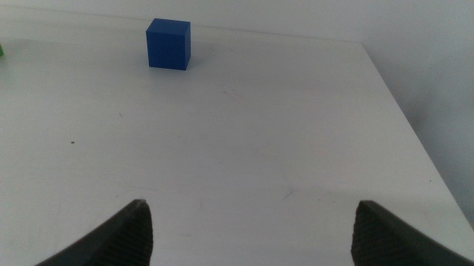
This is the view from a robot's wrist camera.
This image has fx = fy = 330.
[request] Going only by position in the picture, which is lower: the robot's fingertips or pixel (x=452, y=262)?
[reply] Pixel (x=452, y=262) is lower in the picture.
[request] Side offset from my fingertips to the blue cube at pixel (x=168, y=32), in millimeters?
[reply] Maybe 97 mm left.
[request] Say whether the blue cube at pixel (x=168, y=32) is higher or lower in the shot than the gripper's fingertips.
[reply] In the shot, the blue cube at pixel (x=168, y=32) appears higher than the gripper's fingertips.
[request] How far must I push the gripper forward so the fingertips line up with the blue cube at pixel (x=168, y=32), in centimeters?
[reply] 35.7 cm from the fingertips.
